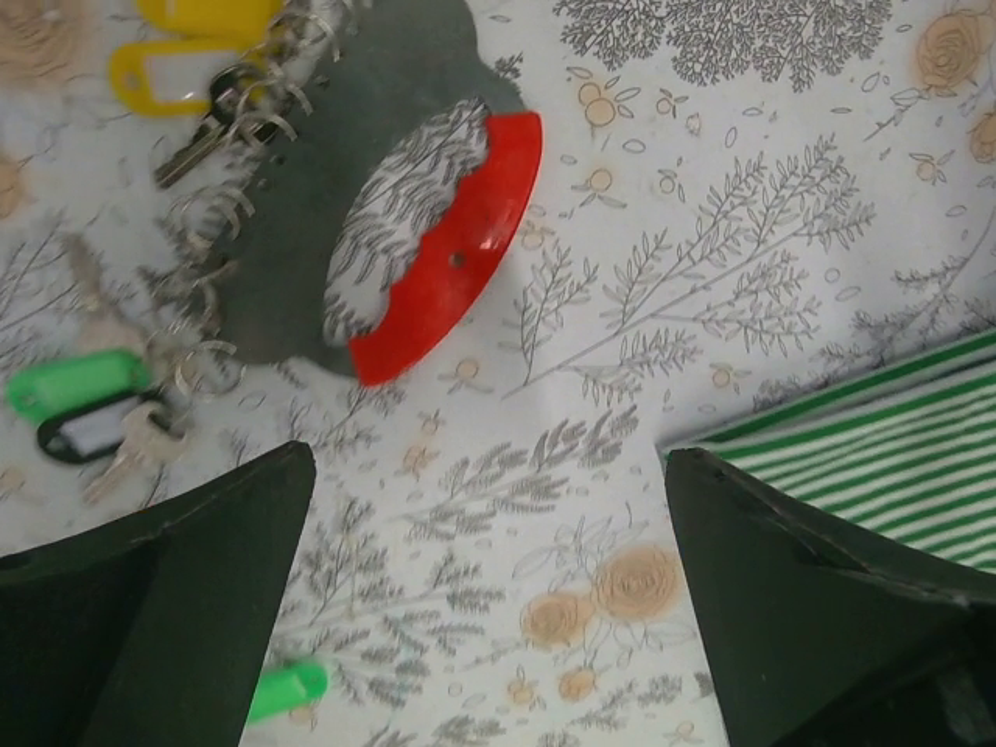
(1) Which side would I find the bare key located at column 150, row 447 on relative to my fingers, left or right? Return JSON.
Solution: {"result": "left"}
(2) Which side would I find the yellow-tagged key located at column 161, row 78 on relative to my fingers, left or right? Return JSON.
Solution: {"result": "left"}
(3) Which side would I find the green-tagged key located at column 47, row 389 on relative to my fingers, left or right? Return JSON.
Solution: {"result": "left"}
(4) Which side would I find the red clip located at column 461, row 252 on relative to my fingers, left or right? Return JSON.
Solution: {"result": "left"}
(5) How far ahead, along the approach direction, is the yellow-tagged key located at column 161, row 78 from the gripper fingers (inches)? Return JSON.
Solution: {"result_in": 4.9}
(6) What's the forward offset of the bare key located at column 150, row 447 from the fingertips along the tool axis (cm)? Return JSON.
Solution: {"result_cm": 4.7}
